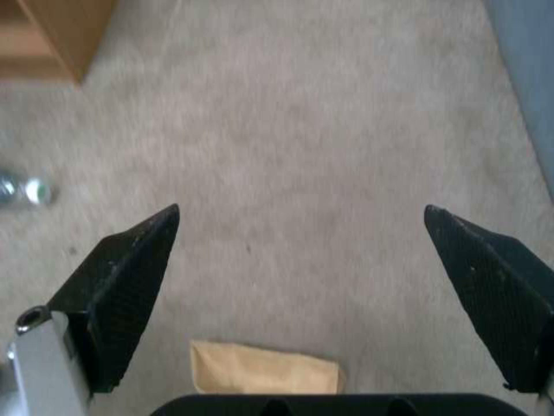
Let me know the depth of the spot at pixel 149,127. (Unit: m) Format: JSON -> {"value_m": 0.536}
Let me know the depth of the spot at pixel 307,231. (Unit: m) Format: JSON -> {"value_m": 0.440}
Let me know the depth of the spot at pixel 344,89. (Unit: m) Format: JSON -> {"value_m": 0.557}
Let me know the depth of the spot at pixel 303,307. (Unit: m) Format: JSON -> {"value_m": 0.403}
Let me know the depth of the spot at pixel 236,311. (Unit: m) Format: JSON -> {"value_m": 0.408}
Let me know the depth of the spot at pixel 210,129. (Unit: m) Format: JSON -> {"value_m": 0.515}
